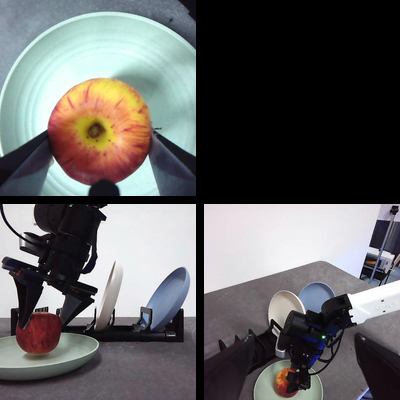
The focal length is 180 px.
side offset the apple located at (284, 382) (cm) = 5.6 to the left
